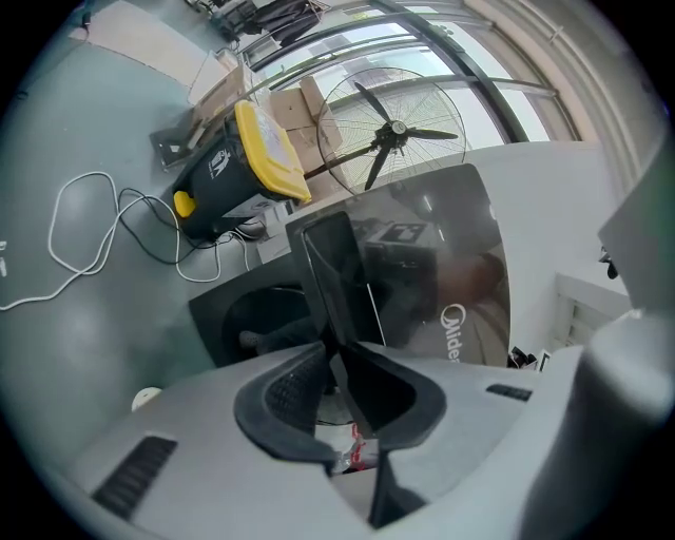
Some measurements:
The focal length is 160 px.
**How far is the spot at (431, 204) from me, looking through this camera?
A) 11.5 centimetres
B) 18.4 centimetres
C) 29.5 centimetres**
A

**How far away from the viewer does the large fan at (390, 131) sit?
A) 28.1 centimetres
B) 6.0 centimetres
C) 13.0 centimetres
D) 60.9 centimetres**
D

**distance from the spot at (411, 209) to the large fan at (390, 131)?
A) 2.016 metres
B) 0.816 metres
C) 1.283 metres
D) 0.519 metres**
B

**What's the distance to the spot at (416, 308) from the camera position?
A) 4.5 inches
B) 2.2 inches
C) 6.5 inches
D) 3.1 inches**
A

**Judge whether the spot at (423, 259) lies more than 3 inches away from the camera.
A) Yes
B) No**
A

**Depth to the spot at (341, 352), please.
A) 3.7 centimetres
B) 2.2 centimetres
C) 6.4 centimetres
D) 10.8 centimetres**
D

